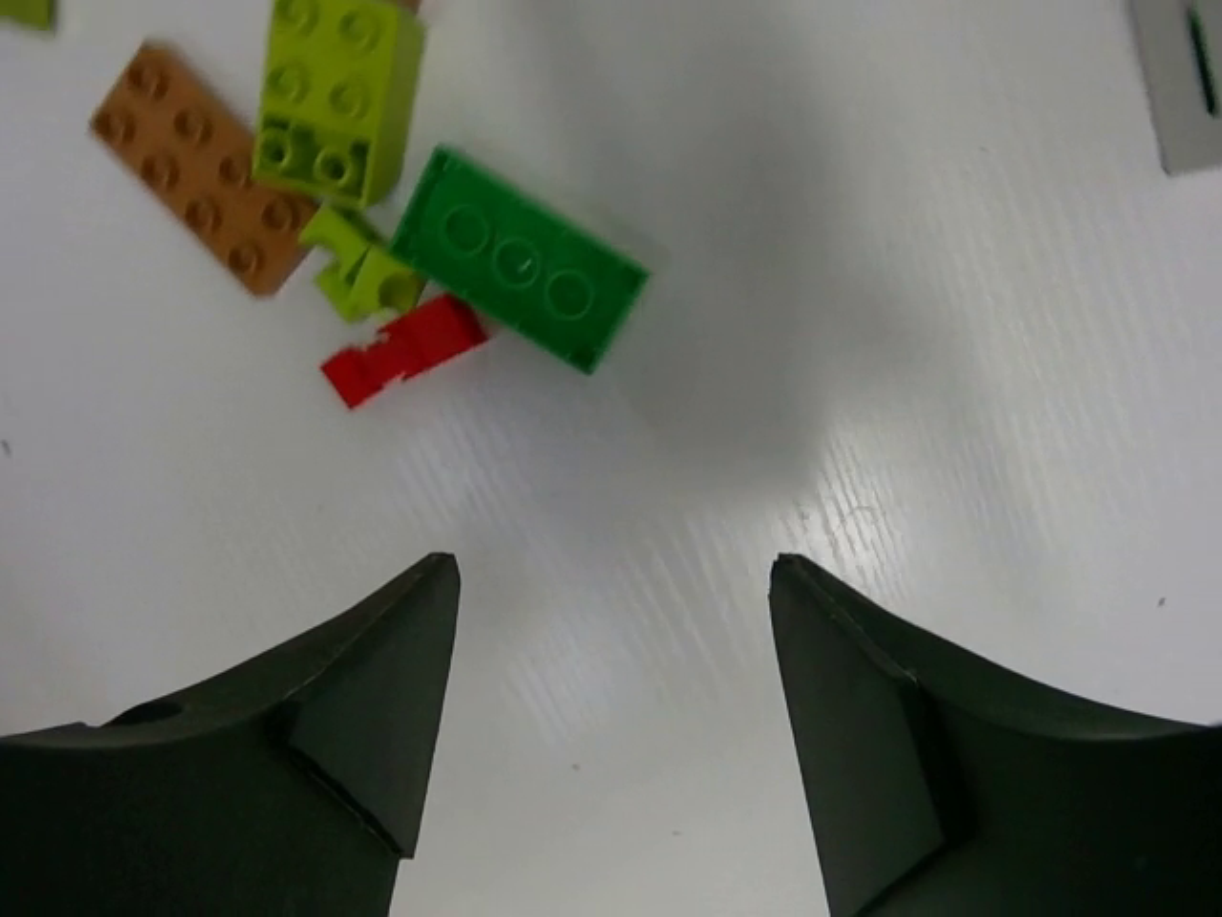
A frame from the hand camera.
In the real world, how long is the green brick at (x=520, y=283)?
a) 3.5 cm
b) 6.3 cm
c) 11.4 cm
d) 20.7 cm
b) 6.3 cm

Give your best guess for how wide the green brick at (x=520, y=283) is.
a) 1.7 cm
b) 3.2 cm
b) 3.2 cm

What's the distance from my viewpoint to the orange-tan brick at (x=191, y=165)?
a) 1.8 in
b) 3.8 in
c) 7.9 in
c) 7.9 in

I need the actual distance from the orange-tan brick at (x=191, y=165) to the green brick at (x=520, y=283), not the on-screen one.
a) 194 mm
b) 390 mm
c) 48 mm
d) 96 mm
d) 96 mm

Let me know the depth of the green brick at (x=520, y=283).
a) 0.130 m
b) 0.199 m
b) 0.199 m

